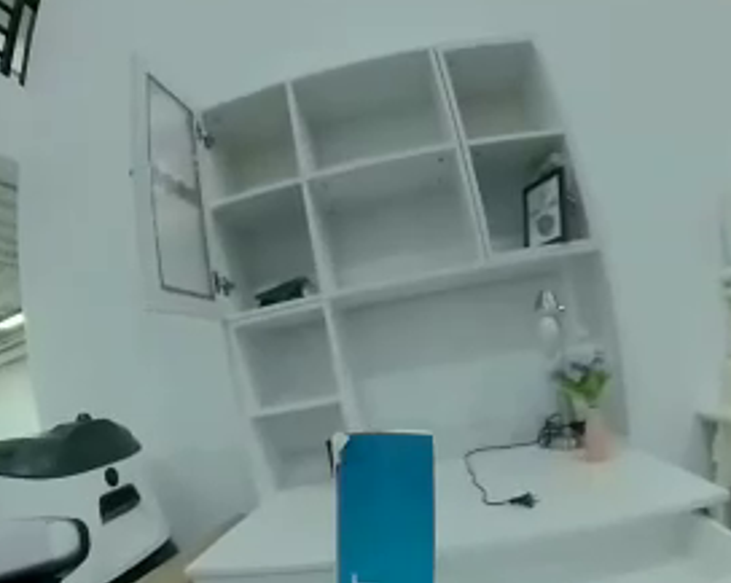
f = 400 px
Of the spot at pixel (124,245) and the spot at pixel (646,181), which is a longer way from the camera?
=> spot at pixel (124,245)
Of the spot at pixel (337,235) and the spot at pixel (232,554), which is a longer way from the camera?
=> spot at pixel (337,235)
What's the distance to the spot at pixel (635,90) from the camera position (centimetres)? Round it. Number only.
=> 119
